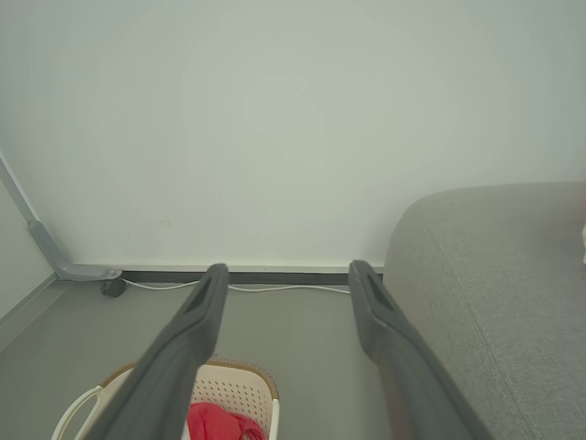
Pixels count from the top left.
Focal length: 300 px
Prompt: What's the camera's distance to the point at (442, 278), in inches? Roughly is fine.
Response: 14

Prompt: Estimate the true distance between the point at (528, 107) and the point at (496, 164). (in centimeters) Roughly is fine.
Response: 11

